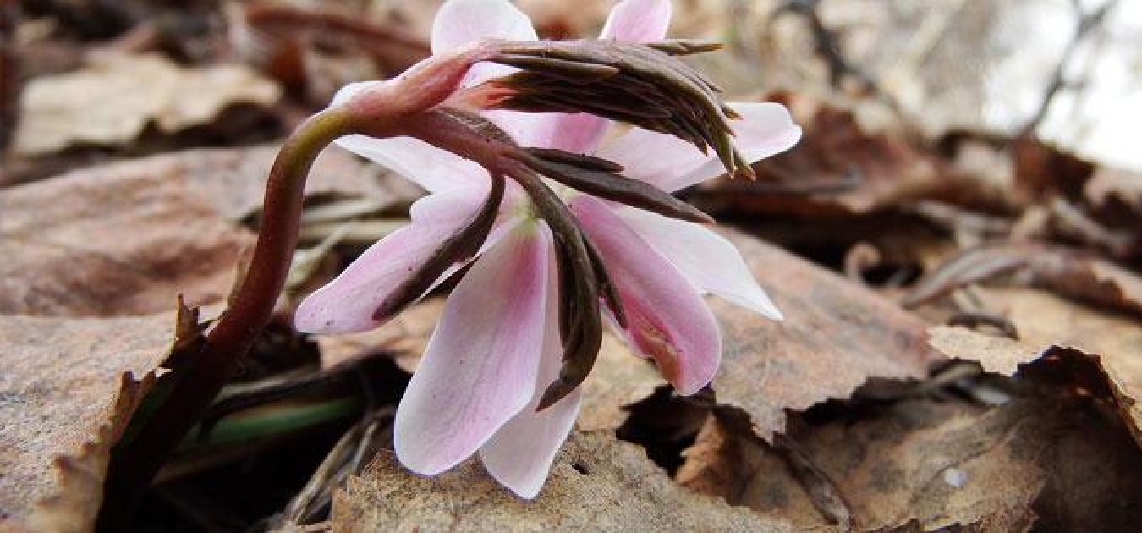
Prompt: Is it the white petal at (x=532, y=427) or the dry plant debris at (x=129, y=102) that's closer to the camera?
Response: white petal

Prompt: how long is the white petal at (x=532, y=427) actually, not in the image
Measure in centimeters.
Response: 1.6

